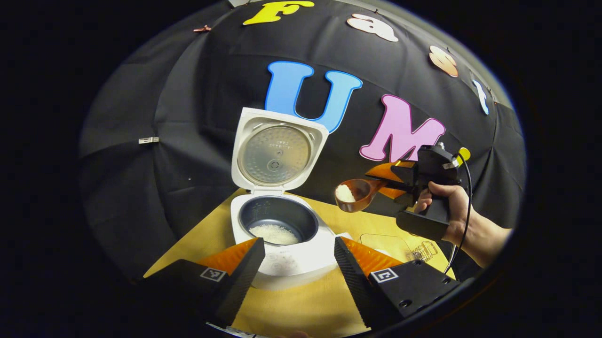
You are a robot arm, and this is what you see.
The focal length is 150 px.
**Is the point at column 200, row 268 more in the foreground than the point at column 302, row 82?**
Yes

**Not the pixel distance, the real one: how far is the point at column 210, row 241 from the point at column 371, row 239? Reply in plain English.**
Straight-line distance, the point at column 210, row 241 to the point at column 371, row 239: 54.7 cm.

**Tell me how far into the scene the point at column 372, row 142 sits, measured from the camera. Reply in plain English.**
The range from the camera to the point at column 372, row 142 is 51.8 cm.

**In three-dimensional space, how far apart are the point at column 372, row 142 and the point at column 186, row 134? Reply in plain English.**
distance from the point at column 372, row 142 to the point at column 186, row 134 is roughly 79.3 cm

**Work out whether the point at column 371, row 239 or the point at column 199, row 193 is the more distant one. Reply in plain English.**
Between the point at column 371, row 239 and the point at column 199, row 193, the one lying at greater depth is the point at column 199, row 193.

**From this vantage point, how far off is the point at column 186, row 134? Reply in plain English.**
The point at column 186, row 134 appears at a camera distance of 51.6 cm.

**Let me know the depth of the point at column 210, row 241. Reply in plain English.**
The distance between the lens and the point at column 210, row 241 is 33.9 cm.

